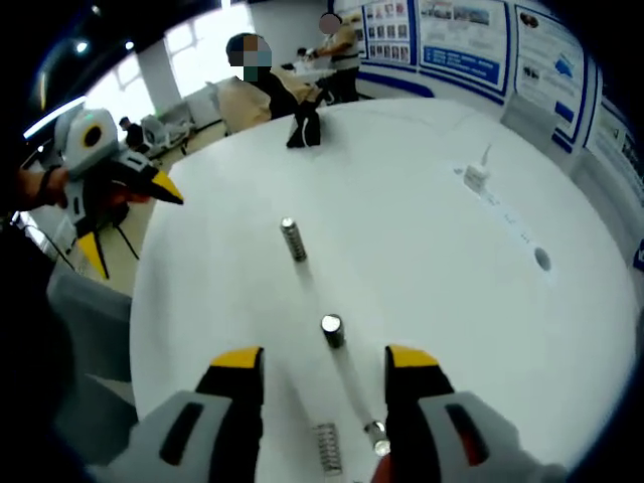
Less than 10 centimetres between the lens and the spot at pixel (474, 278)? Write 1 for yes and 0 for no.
0
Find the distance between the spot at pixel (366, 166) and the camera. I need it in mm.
329 millimetres
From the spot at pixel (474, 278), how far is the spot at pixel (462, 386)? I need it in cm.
11.8 centimetres
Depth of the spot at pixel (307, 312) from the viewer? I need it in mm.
196 millimetres
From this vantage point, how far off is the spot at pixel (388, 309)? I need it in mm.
188 millimetres
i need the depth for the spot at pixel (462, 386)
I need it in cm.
13.0 centimetres
